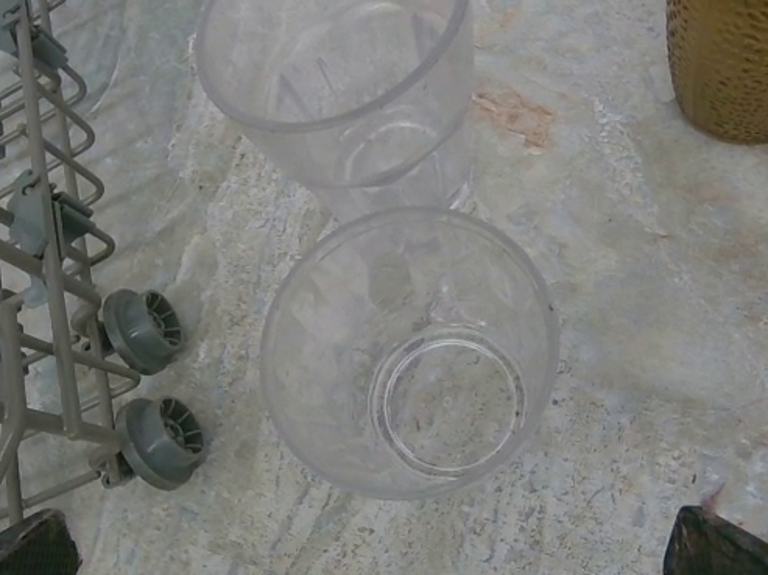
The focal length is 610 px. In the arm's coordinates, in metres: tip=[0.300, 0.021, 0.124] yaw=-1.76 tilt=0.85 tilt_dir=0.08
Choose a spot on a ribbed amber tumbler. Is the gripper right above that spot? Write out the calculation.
Ribbed amber tumbler: at (764, 38)
Spot straight below the gripper: (472, 544)
Gap right in the picture ≈ 0.094 m
Gap up in the picture ≈ 0.124 m
Picture right, in the arm's axes = (cos(yaw), sin(yaw)) = (cos(-1.76), sin(-1.76)) = (-0.188, -0.982)
Picture up, in the arm's axes = (-sin(yaw), cos(yaw)) = (0.982, -0.188)
Move = gap right × picture right + gap up × picture up = 0.094 × (-0.188, -0.982) + 0.124 × (0.982, -0.188) = (0.104, -0.116) m
New position = tip + move = (0.300, 0.021) + (0.104, -0.116) = (0.404, -0.095) m
Distance to move = √(0.104² + (-0.116)²) = 0.156 m
Lined up (within 0.02 m)? 0.156 ≥ 0.02, so no
